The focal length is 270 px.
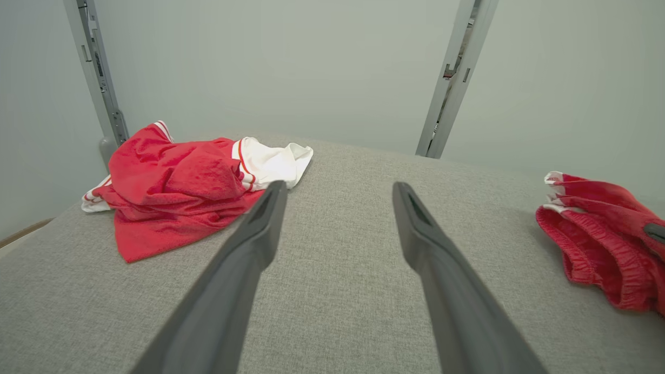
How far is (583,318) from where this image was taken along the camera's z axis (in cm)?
22.9

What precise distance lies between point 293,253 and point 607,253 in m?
0.293

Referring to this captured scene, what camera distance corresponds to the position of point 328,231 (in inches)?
11.00

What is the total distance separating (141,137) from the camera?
1.112 ft

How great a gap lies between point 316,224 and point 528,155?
0.762 meters

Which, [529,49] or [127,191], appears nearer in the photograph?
[127,191]

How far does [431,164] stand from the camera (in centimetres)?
45.1

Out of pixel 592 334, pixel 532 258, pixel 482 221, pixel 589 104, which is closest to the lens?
pixel 592 334

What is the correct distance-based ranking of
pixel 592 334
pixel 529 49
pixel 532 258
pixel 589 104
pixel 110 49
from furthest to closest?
pixel 110 49 > pixel 589 104 > pixel 529 49 > pixel 532 258 > pixel 592 334

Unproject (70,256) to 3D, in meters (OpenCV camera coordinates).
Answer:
(-0.239, 0.064, 0.229)

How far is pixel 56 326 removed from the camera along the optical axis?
181 mm

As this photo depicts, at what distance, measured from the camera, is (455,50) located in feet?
2.092

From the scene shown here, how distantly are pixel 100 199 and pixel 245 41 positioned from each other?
57.0 cm

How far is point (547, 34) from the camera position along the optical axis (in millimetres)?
593

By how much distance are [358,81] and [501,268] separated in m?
0.580

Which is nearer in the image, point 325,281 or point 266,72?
point 325,281

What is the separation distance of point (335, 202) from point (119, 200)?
0.220 metres

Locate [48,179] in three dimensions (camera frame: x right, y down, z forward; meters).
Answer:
(-0.599, -0.015, 0.521)

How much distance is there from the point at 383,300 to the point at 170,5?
33.30 inches

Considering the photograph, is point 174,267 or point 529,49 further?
point 529,49

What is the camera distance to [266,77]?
72.2cm

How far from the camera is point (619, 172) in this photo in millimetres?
749

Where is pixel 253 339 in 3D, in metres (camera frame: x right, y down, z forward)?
(-0.057, 0.110, 0.192)
